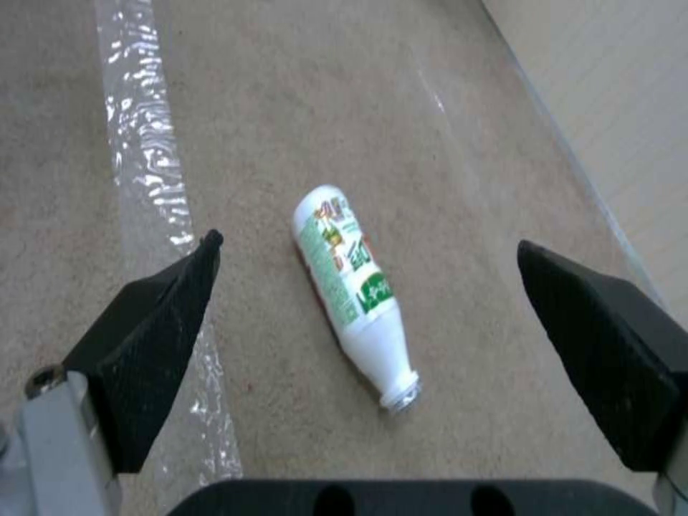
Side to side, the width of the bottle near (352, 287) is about 0.052 metres.
